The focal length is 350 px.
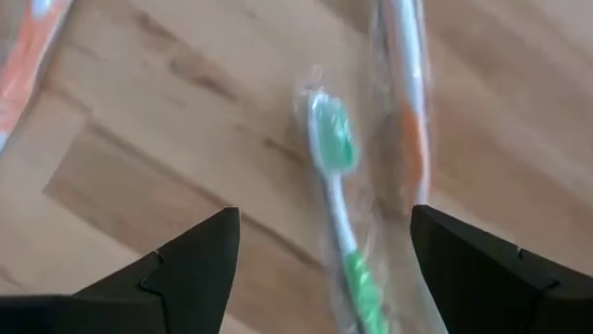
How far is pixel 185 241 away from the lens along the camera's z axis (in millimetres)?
78

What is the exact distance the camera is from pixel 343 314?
15.2 cm

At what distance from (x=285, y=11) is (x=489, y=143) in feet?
0.324

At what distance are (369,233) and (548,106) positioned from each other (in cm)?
9.0

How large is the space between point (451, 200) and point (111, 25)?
156 mm

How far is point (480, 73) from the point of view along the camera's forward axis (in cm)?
13.7

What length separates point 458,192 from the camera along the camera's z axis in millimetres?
143

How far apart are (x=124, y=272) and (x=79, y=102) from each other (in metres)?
0.105

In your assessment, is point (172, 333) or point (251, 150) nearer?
point (172, 333)

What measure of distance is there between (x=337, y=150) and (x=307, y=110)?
0.021 meters

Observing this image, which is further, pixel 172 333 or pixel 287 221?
pixel 287 221

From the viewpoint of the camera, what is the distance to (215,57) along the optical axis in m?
0.138

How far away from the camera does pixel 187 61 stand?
0.138 m

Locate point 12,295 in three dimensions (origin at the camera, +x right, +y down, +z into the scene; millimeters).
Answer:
(-125, 56, 152)

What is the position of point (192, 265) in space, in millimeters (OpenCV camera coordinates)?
(-21, 20, 70)

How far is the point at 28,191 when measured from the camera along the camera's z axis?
0.481ft

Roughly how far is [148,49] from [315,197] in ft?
0.298

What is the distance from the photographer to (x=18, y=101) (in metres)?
0.141

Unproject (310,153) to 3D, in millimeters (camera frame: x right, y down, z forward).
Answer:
(6, -6, 142)

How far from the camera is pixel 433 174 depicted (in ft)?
0.467
